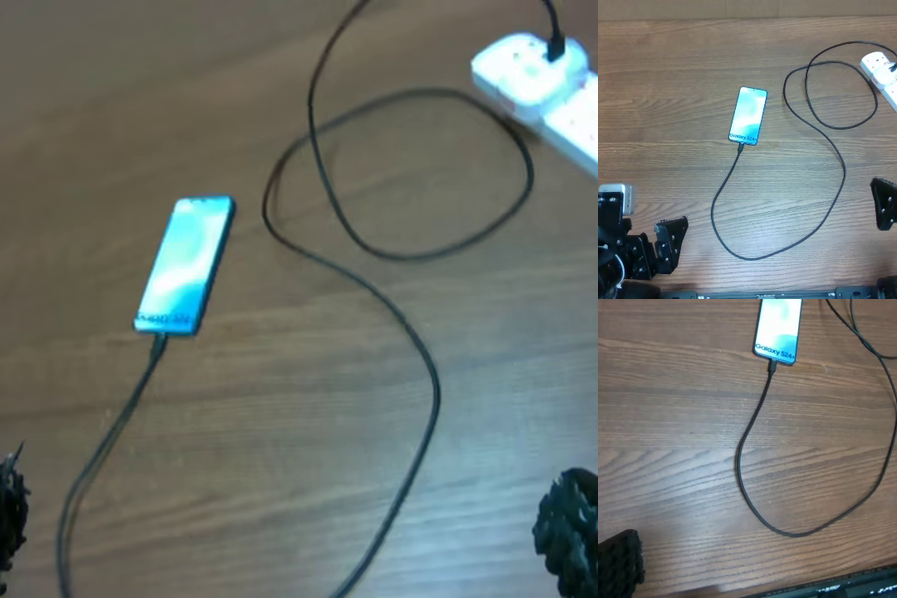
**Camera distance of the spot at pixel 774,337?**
Approximately 46 cm.

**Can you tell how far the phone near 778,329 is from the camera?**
That's 46 cm.

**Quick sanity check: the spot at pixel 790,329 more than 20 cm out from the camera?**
yes

